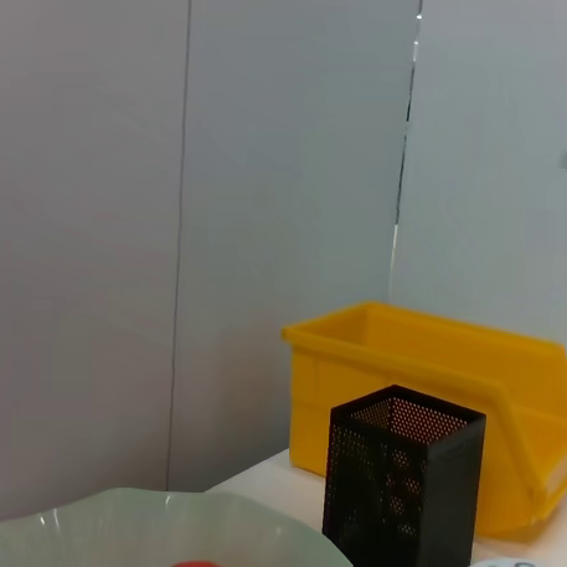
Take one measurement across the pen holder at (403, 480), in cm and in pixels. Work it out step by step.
True size ≈ 9.4 cm
Edge pixels: (327, 472), (478, 483)
Apparent size = √((478 − 327)² + (483 − 472)²) = 151 px
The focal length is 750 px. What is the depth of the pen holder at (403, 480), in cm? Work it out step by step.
Distance = focal length × true size ÷ apparent size = 750 × 9.4 ÷ 151 = 46.7 cm
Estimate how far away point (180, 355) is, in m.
0.596
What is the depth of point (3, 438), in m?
0.471
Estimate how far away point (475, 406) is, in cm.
51.1
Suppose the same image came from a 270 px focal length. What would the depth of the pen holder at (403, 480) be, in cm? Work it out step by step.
Distance = focal length × true size ÷ apparent size = 270 × 9.4 ÷ 151 = 16.8 cm
